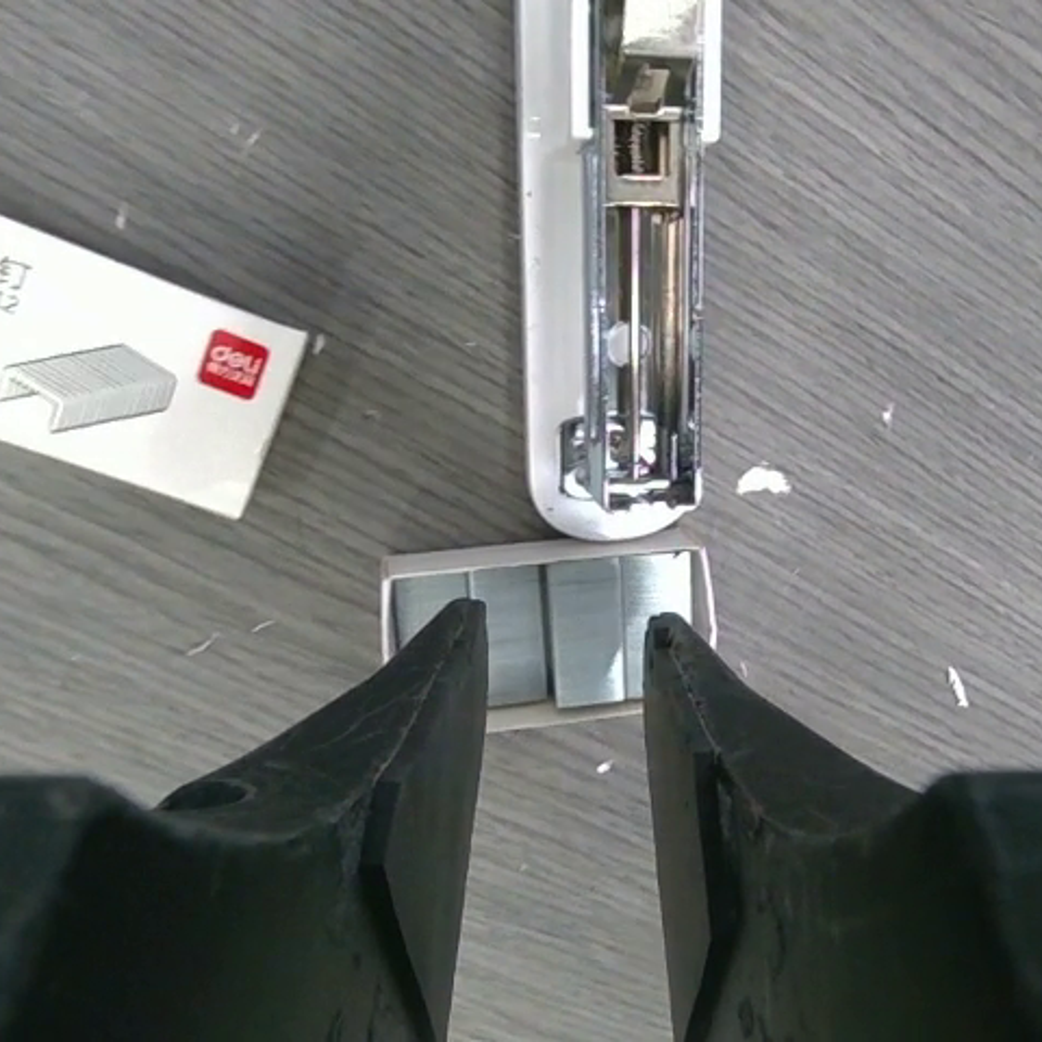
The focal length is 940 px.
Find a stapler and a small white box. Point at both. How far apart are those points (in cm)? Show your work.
Stapler: at (617, 55), depth ≈ 12.4 cm
Small white box: at (35, 346), depth ≈ 13.2 cm
Offset across the image ≈ 9.0 cm
Depth offset = 13.2 − 12.4 = 0.8 cm
Total distance = √(offset across the image² + depth offset²) = √(9.0² + 0.8²) = 9.0 cm
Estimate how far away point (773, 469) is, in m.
0.176
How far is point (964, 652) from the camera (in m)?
0.194
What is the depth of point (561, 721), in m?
0.171
